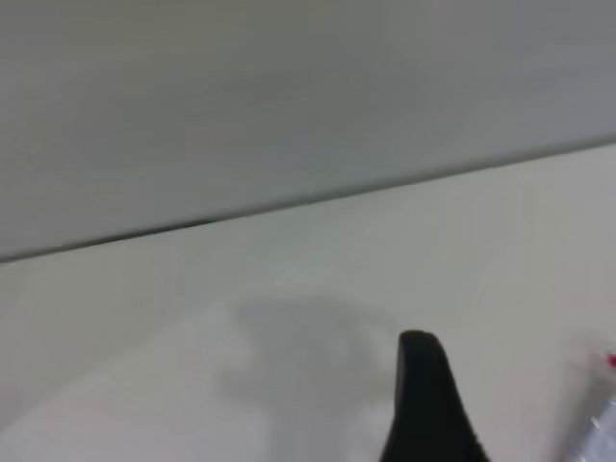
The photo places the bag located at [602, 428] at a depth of 51 cm.
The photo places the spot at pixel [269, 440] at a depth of 53 cm.
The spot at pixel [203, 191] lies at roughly 58 cm from the camera.
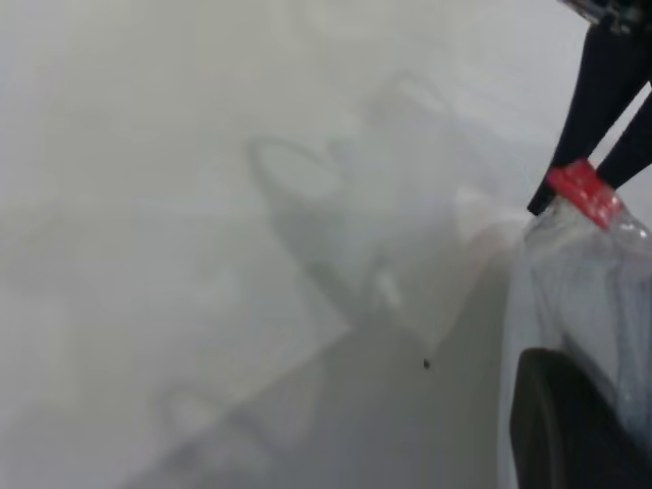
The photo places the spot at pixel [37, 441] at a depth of 20 cm.
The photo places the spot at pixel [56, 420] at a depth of 21 cm.
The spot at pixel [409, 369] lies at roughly 30 cm from the camera.
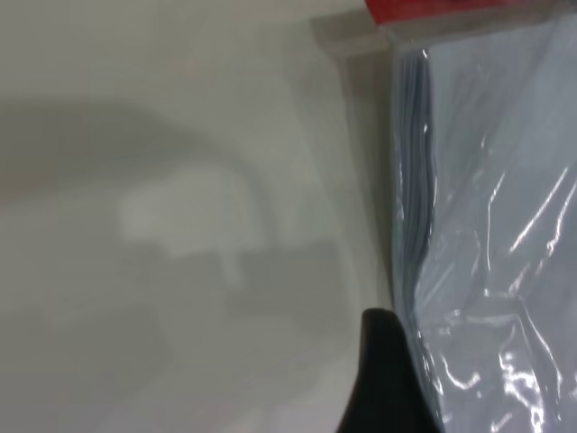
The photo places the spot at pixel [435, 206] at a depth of 23 cm.
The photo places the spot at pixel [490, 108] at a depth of 24 cm.
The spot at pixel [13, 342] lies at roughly 17 cm from the camera.
